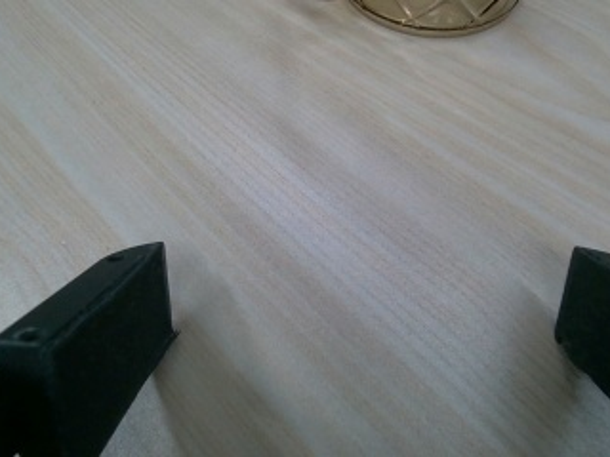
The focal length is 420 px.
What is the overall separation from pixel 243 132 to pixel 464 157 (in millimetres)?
66

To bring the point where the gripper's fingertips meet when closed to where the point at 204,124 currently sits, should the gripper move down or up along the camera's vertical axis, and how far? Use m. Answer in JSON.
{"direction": "up", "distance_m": 0.038}

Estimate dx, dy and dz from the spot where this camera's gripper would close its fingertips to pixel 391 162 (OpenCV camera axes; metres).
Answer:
(0.012, -0.026, 0.008)

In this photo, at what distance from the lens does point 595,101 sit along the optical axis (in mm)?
127

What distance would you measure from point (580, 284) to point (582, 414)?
0.114ft

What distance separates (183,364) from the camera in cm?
9.7

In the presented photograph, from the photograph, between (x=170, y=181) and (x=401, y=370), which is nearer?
(x=401, y=370)

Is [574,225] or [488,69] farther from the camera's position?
[488,69]

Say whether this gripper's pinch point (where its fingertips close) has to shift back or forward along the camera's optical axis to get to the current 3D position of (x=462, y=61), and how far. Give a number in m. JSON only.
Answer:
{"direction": "forward", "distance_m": 0.025}

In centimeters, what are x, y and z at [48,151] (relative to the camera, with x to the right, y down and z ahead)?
(-7.6, -2.3, 12.5)

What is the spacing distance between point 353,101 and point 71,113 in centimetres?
8.8

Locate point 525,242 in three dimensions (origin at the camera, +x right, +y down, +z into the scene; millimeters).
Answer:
(58, 4, 107)

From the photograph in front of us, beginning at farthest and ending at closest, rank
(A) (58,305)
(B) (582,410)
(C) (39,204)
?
(C) (39,204) > (B) (582,410) > (A) (58,305)

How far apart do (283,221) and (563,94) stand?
0.100 metres

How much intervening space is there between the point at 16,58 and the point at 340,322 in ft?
0.460

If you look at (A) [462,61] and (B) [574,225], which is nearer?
(B) [574,225]

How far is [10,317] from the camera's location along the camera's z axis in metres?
0.104

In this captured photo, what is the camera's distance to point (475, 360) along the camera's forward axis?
0.311ft

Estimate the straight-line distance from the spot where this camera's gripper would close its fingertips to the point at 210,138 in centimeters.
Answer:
5.5

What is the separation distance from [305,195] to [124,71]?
0.253 ft

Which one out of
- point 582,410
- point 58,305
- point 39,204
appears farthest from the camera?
point 39,204

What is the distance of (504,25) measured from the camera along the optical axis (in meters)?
0.144

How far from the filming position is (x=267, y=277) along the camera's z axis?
10.6 centimetres

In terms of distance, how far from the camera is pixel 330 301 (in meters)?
0.102

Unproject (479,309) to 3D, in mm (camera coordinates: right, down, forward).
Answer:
(43, 20, 100)

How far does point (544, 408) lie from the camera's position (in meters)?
0.090

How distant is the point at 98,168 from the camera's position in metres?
0.122
